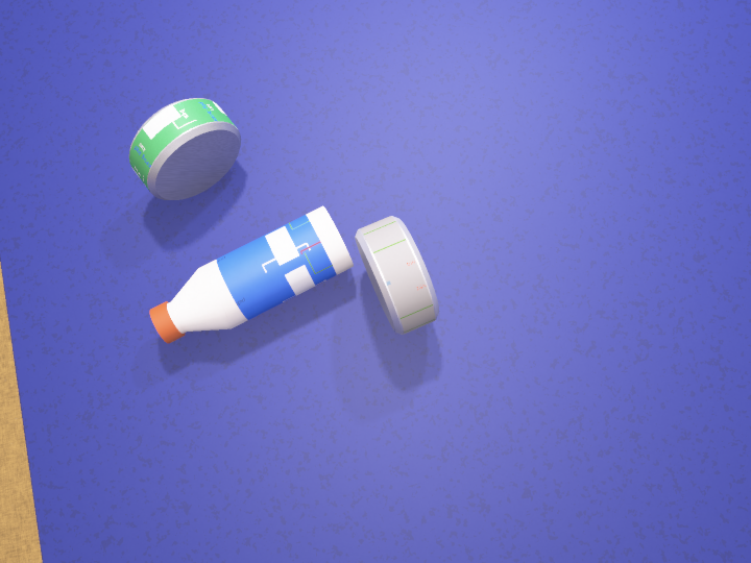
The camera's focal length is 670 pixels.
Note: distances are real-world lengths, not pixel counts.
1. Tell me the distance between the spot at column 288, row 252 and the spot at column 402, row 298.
0.097 m.
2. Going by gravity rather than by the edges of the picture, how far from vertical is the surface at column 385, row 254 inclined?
83 degrees.
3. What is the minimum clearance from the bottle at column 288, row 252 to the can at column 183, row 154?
0.066 m.
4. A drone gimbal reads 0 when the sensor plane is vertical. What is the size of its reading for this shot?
75 degrees.
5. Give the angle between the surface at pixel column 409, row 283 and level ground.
26 degrees.
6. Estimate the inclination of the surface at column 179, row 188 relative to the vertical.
0 degrees.
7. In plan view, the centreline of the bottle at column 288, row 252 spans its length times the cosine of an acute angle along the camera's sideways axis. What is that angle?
27 degrees.
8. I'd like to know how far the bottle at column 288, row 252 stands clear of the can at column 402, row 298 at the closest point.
0.008 m.
